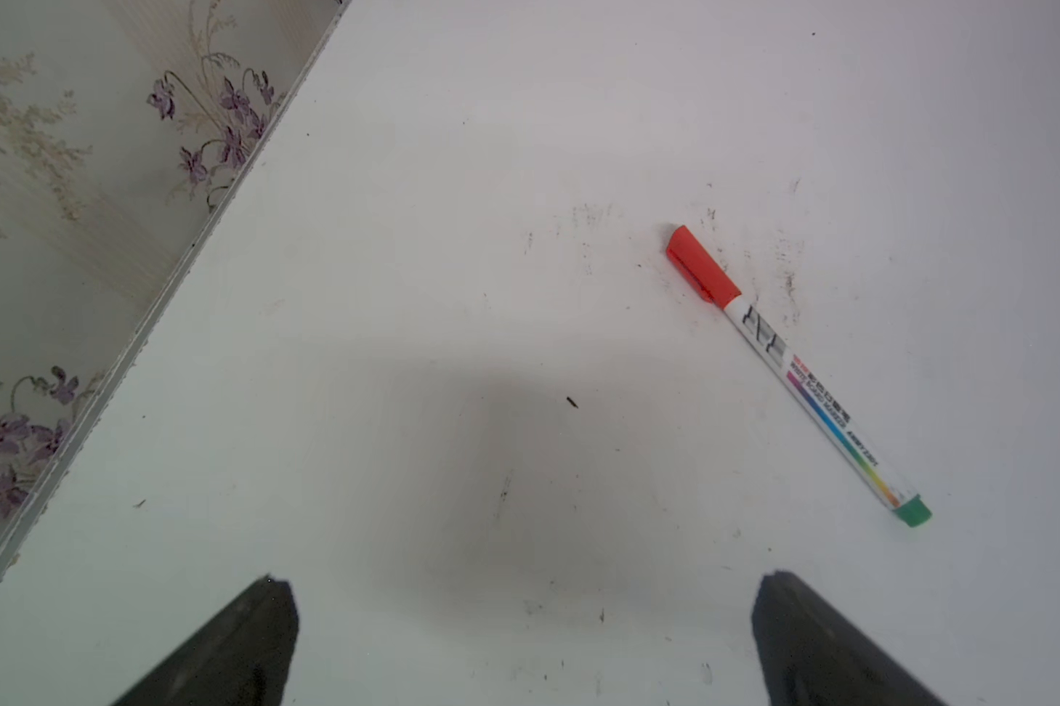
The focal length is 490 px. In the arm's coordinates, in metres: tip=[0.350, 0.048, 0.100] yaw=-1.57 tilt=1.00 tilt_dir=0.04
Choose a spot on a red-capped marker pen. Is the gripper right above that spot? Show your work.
Red-capped marker pen: at (795, 374)
Going straight down, the gripper lands at: (542, 610)
Gap right in the picture: about 0.106 m
Gap up in the picture: about 0.079 m
Picture right, in the arm's axes = (cos(yaw), sin(yaw)) = (cos(-1.57), sin(-1.57)) = (0.001, -1.000)
Picture up, in the arm's axes = (-sin(yaw), cos(yaw)) = (1.000, 0.001)
Move = gap right * picture right + gap up * picture up = 0.106 * (0.001, -1.000) + 0.079 * (1.000, 0.001) = (0.079, -0.106) m
Target = tip + move = (0.350, 0.048) + (0.079, -0.106) = (0.429, -0.058) m
Length of the move = sqrt(0.079^2 + (-0.106)^2) = 0.132 m
Lined up (within 0.02 m)? 0.132 >= 0.02, so no
